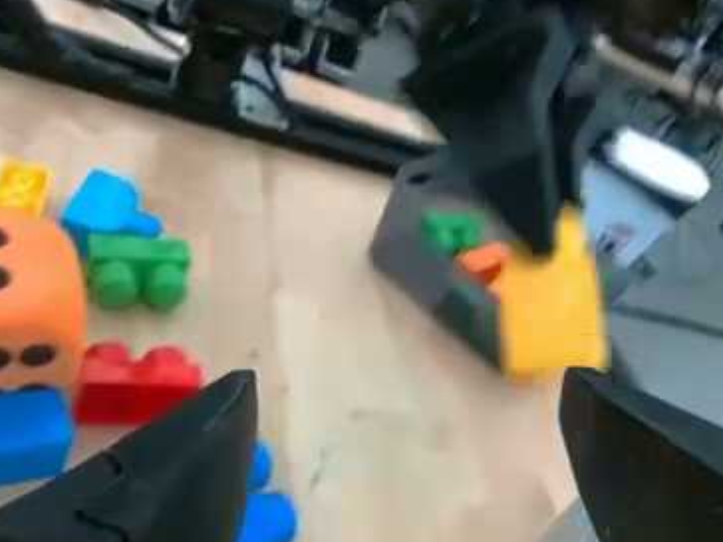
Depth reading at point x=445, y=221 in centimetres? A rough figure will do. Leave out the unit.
55

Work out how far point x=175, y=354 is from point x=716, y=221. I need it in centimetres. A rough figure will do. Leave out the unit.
419

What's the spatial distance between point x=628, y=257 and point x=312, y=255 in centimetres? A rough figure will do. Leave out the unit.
194

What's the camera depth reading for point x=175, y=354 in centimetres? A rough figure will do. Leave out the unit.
36

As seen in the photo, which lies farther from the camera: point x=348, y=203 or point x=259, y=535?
point x=348, y=203

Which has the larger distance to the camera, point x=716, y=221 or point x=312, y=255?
point x=716, y=221

